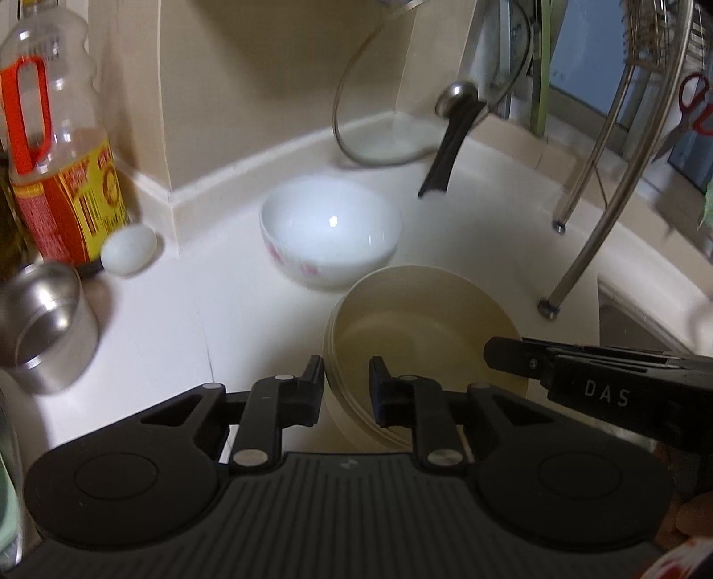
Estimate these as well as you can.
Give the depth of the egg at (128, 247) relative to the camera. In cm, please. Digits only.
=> 26.0
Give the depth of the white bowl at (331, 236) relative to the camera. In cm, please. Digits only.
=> 33.2
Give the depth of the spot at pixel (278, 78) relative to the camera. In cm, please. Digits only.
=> 31.1
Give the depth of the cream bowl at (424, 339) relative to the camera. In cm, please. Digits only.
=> 20.7
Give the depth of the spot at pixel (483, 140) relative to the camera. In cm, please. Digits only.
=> 53.2
